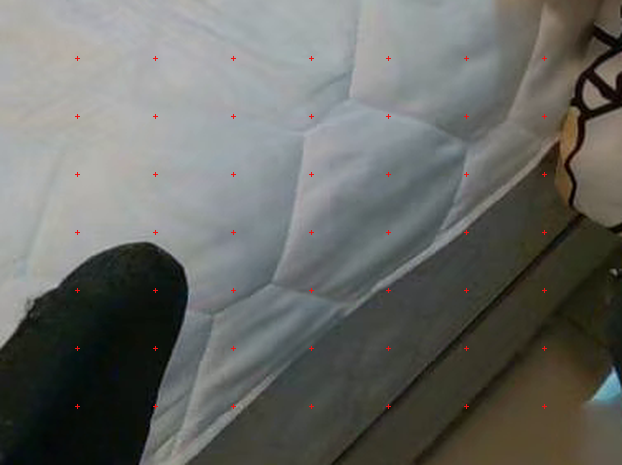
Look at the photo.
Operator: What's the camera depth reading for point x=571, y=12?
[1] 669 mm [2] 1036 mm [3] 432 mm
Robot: 3
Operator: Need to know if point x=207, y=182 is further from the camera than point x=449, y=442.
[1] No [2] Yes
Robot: 1
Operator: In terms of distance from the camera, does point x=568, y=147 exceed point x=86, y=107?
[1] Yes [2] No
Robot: 1
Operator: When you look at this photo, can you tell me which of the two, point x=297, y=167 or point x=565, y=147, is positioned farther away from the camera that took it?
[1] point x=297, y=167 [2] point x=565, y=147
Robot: 2
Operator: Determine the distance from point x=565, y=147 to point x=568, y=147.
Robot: 3 mm
